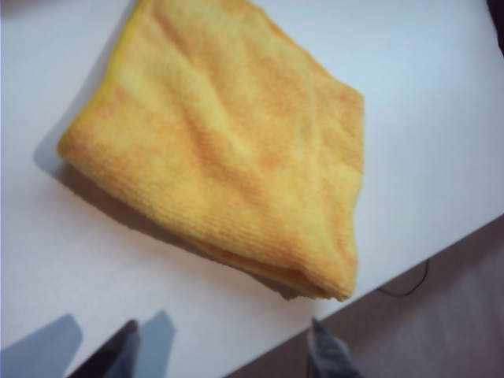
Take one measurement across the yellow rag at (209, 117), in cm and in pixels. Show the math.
True size ≈ 15.2 cm
Edges: (110, 61), (355, 200)
Apparent size = √((355 − 110)² + (200 − 61)²) = 282 px
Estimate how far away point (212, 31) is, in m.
0.189
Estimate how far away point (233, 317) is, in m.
0.173
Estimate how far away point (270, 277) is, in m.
0.184
